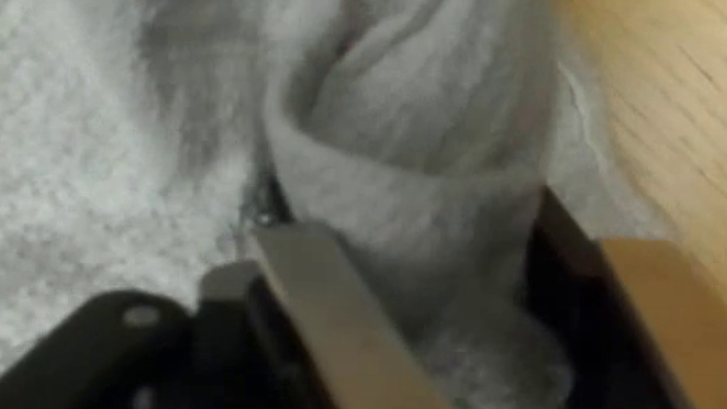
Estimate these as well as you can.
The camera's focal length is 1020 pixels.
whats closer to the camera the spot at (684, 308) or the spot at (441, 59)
spot at (684, 308)
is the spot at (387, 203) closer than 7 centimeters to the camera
No
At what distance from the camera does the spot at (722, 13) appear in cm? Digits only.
24.0
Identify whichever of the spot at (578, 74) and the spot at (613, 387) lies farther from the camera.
spot at (578, 74)
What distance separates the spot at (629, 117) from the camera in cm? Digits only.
25.1
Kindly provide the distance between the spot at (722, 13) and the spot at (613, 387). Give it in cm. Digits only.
14.7
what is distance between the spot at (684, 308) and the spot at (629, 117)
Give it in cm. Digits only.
14.1
